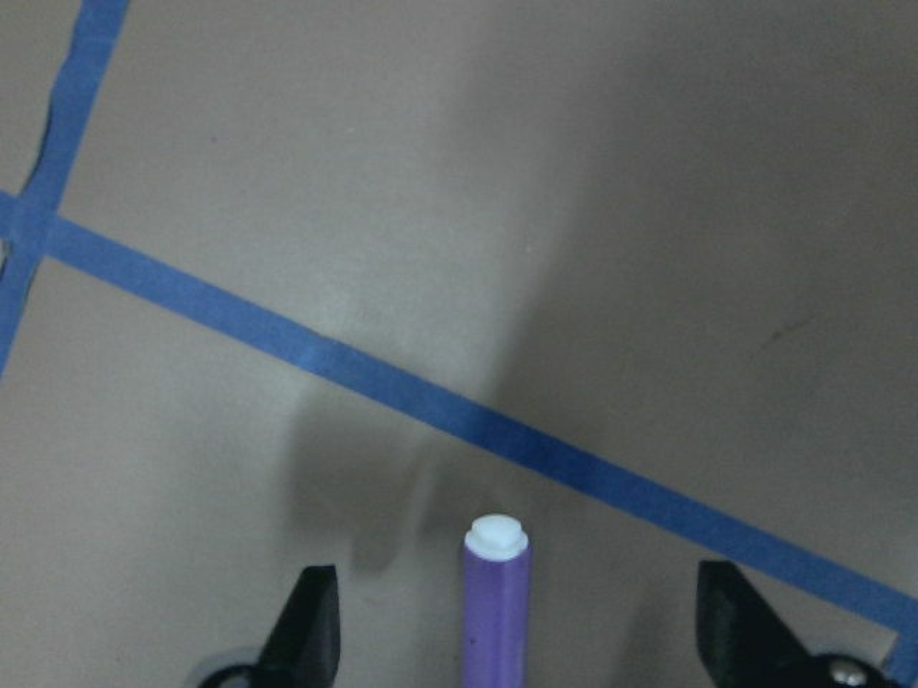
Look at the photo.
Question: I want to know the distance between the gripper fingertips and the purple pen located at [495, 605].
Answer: 0.7 centimetres

